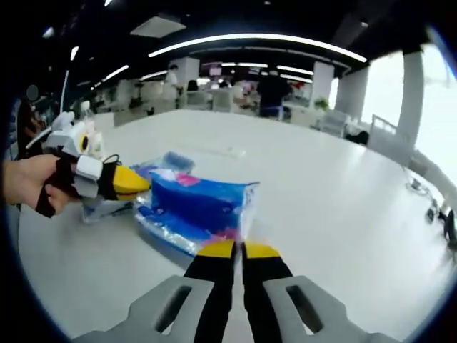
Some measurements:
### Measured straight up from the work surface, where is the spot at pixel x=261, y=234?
Its height is 0.0 inches.

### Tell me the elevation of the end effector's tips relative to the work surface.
The drop is 1.4 inches.

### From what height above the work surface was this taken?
The camera is at 5.8 inches.

